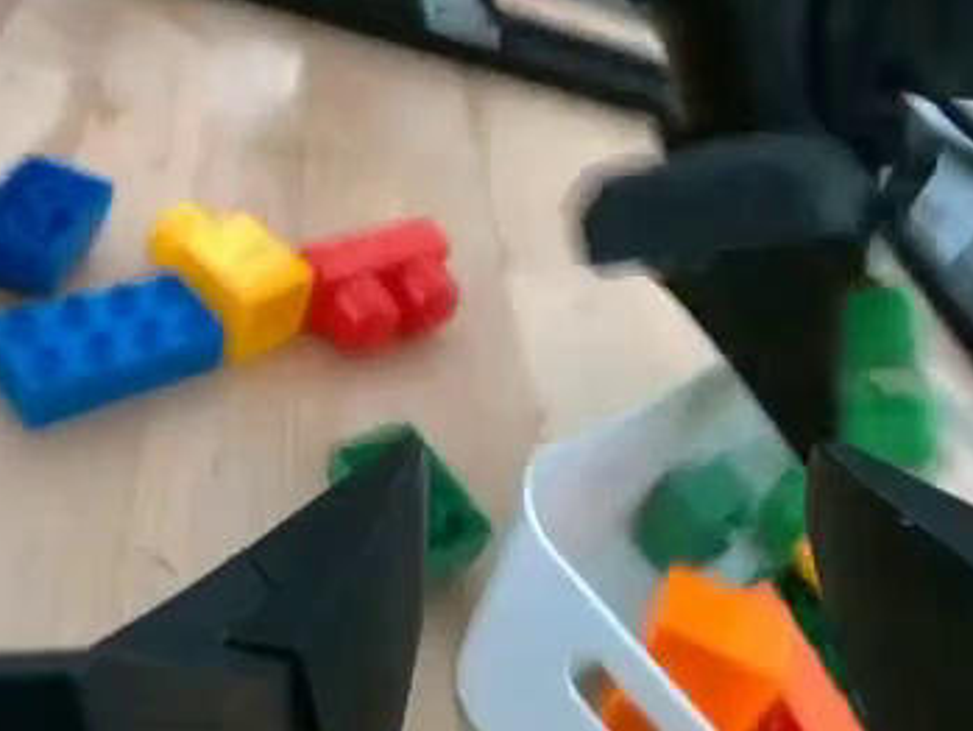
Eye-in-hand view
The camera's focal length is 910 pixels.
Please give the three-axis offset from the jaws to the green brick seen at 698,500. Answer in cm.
3.9 centimeters right, 9.9 centimeters down and 15.7 centimeters forward, relative to the hand.
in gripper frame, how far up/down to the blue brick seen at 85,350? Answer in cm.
The up/down move of the end effector in its own frame that lines it up with the blue brick seen at 85,350 is 4.6 centimeters down.
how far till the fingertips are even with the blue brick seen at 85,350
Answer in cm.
15.5 centimeters.
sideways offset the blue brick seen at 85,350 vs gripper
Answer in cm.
14.8 centimeters left, roughly.
